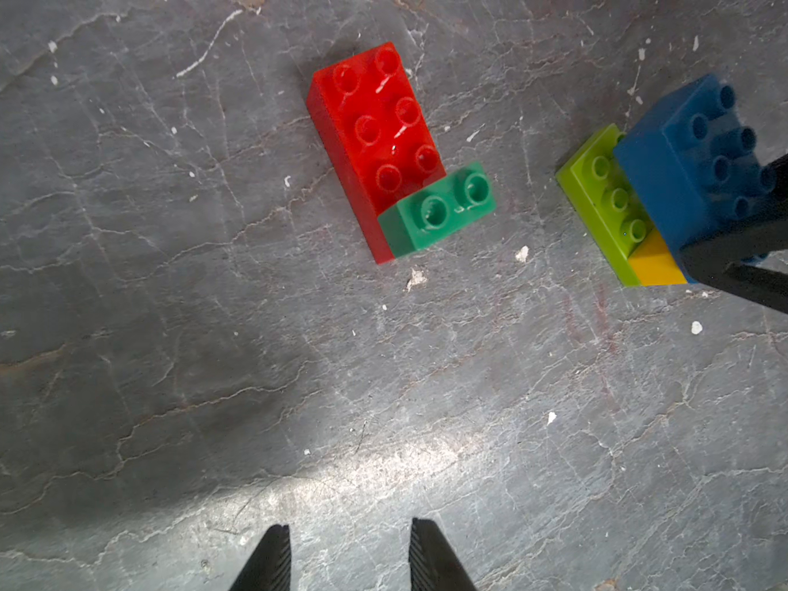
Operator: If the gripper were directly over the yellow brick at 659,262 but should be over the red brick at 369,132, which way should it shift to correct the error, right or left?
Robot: left
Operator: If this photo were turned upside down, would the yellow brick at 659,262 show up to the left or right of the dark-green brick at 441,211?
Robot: left
